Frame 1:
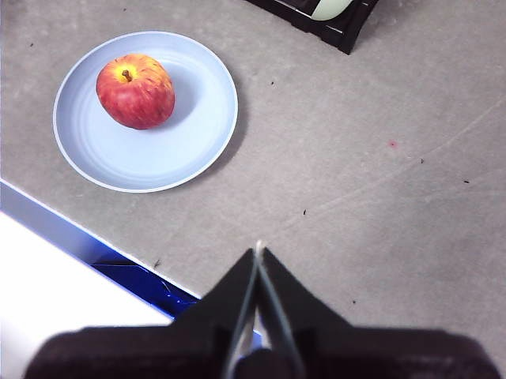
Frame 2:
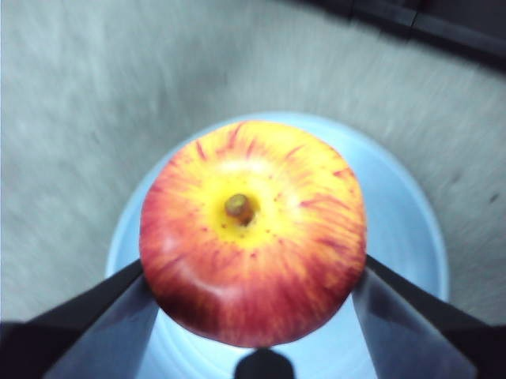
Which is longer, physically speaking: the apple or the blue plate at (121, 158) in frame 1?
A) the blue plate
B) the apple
A) the blue plate

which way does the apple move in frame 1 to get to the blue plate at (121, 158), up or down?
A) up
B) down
B) down

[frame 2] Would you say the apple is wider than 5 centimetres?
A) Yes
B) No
A) Yes

